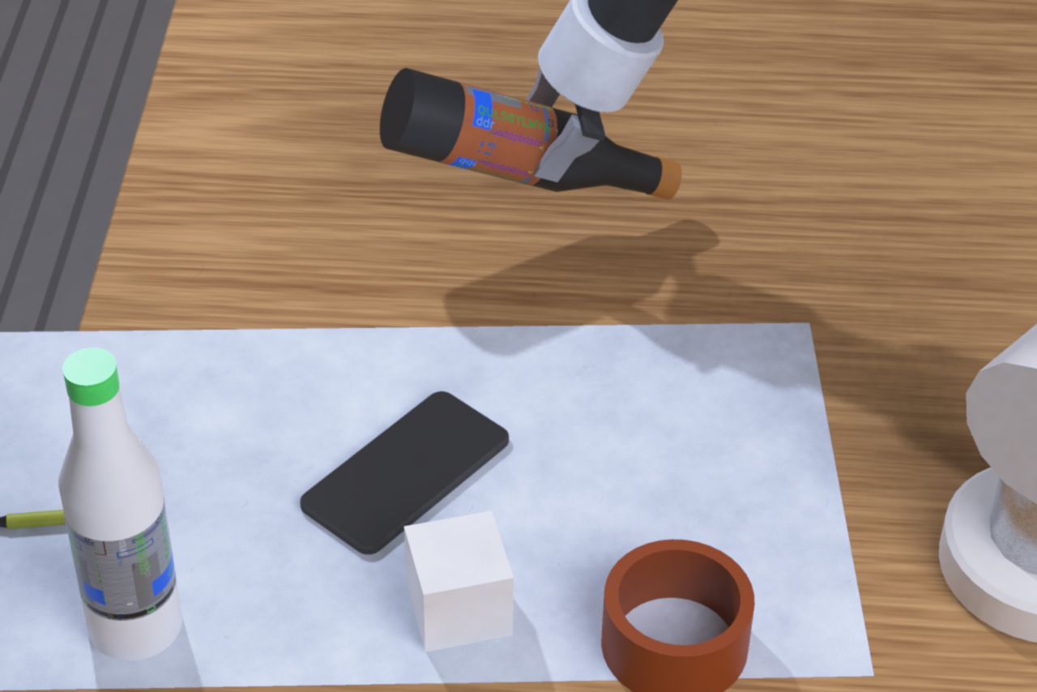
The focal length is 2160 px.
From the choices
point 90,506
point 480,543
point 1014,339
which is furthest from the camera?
point 1014,339

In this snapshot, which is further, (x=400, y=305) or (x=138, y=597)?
(x=400, y=305)

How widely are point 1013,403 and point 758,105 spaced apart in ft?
1.823

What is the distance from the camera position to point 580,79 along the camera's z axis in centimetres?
151.5

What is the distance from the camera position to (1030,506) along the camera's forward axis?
134.4 centimetres

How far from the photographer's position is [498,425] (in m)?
1.502

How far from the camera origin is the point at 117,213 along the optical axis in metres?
1.672

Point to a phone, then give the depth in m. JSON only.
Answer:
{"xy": [403, 472], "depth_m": 1.469}

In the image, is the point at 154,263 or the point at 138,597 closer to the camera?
the point at 138,597

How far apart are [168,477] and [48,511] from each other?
0.280ft

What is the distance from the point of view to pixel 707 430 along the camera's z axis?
1.512m

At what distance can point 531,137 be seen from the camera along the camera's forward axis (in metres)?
1.565

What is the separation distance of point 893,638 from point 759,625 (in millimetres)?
85

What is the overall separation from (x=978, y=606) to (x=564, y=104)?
1.951ft

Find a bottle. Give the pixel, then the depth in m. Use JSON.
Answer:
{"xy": [506, 138], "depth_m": 1.557}

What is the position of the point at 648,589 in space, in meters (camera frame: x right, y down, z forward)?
(0.084, 0.157, 1.392)

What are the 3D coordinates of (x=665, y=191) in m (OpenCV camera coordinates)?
(0.111, -0.117, 1.637)

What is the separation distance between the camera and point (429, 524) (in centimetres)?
137.1

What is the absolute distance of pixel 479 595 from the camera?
1344 mm
